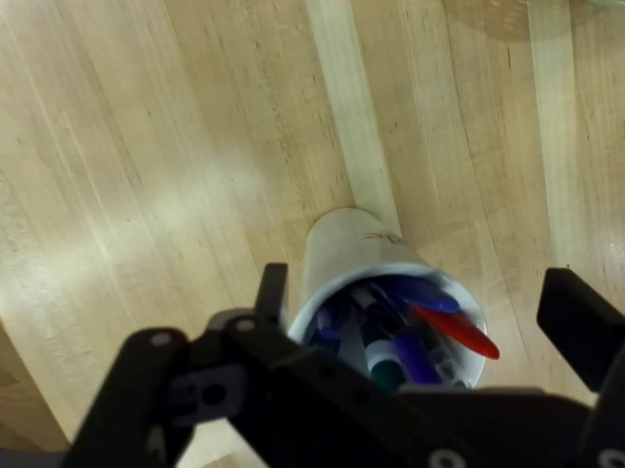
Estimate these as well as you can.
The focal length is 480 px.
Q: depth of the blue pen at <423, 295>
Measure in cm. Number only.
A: 18.7
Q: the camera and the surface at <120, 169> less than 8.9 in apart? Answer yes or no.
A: No.
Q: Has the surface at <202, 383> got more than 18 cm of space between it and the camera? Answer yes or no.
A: No.
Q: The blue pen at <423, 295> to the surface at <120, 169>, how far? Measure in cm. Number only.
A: 21.8
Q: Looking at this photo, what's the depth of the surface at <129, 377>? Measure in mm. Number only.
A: 96
